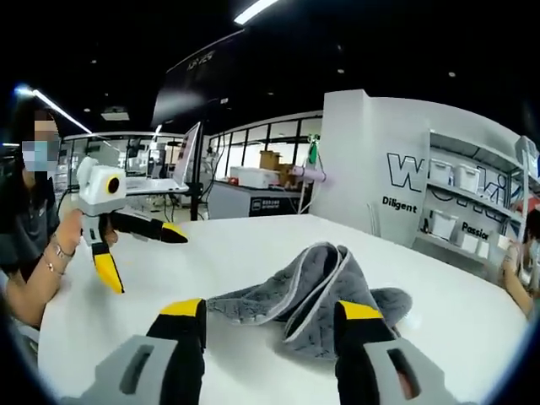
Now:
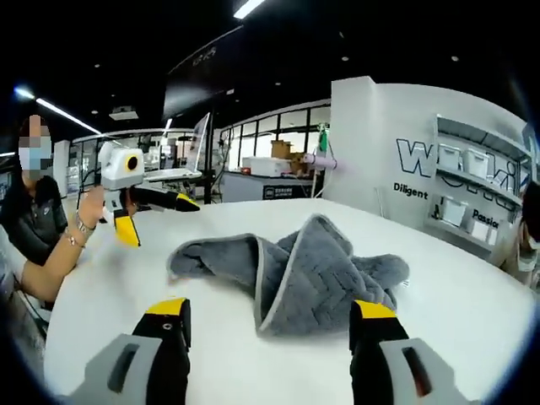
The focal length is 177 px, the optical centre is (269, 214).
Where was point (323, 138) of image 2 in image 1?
[313, 150]
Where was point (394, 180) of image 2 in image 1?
[383, 194]
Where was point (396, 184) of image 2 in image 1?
[384, 198]
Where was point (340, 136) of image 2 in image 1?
[331, 149]
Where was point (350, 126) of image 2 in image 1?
[341, 140]
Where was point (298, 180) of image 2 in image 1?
[285, 193]
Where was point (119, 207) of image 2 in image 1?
[98, 239]
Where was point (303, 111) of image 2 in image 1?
[294, 122]
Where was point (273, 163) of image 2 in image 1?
[262, 174]
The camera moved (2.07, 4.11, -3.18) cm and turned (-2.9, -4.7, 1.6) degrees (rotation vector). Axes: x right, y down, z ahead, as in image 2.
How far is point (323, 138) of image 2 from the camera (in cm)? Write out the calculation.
In image 1: (313, 150)
Lens distortion: too large to triangulate
Estimated depth: about 238.2 cm
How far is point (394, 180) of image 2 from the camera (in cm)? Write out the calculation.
In image 1: (383, 194)
Lens distortion: too large to triangulate
Estimated depth: about 178.7 cm
